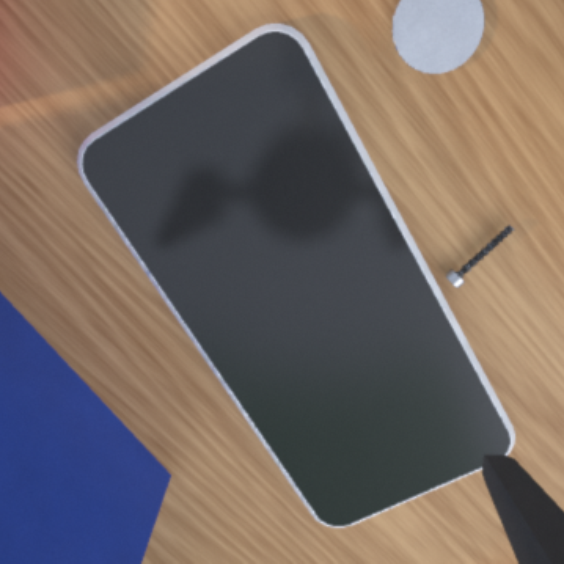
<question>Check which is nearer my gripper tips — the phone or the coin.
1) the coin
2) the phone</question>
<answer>2</answer>
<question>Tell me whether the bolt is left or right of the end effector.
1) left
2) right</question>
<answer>2</answer>
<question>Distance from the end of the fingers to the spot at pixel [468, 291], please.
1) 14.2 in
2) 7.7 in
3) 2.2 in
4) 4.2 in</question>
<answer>4</answer>
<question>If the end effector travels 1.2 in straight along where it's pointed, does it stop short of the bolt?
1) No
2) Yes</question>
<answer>2</answer>
